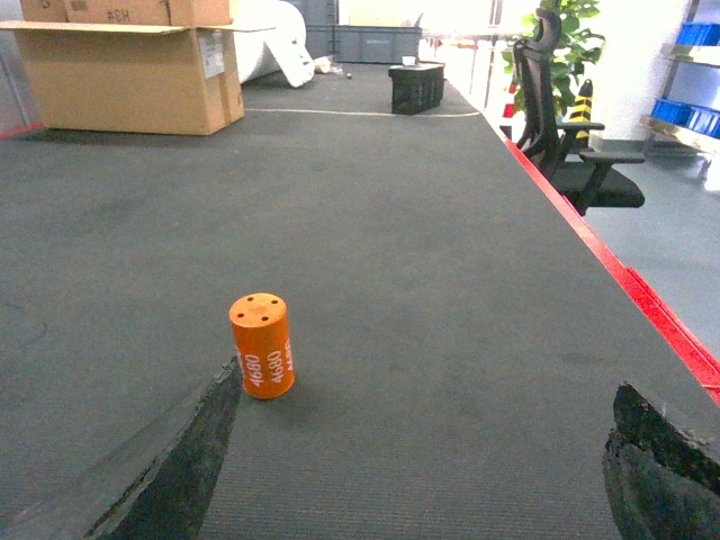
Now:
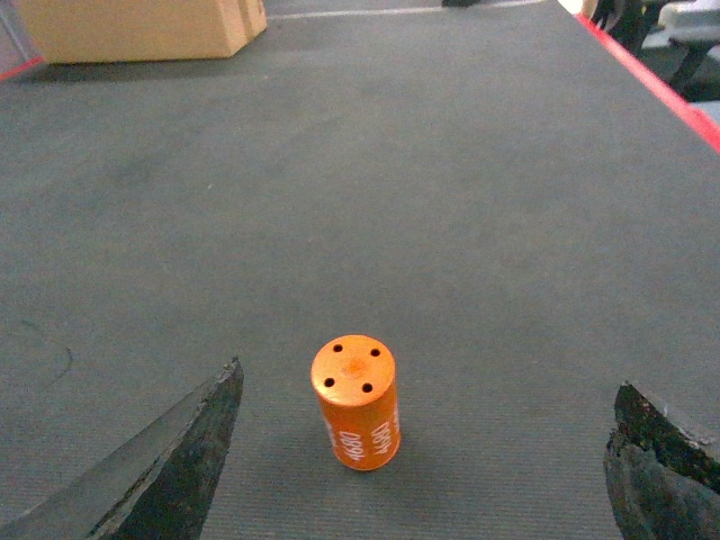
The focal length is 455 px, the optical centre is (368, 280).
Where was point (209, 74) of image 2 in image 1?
[188, 146]
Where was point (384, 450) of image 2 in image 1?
[278, 379]
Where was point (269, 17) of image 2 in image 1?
[248, 109]
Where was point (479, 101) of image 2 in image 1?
[404, 180]
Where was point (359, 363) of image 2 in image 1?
[262, 306]
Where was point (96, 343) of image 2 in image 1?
[68, 319]
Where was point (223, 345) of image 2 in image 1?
[171, 324]
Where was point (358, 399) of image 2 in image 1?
[257, 324]
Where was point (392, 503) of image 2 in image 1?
[280, 416]
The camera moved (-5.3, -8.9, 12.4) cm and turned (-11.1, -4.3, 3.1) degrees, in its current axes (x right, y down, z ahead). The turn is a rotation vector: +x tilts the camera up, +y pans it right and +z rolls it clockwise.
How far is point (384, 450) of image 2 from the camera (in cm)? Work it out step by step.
Same point in image 1: (278, 379)
Lens distortion: small
With the camera's turn undone = (278, 379) rotated by (11.1, 4.3, -3.1) degrees = (318, 292)
Shift in y = 292 - 450 = -158 px
Pixels from centre = 292 - 280 = 12 px
Depth = (focal length · move down - pixels from centre · move ahead) / shift = (455 · (-8.9) - 12 · 12.4) / (-158) = (-4049.5 - 148.8) / (-158) = -4198.3 / (-158) = 26.6 cm
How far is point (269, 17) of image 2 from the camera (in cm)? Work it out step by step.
Same point in image 1: (248, 109)
Lens distortion: small
With the camera's turn undone = (248, 109) rotated by (11.1, 4.3, -3.1) degrees = (262, 10)
Shift in x = 262 - 269 = -7 px, too small to triangulate
Estimated depth ≈ 123.7 cm
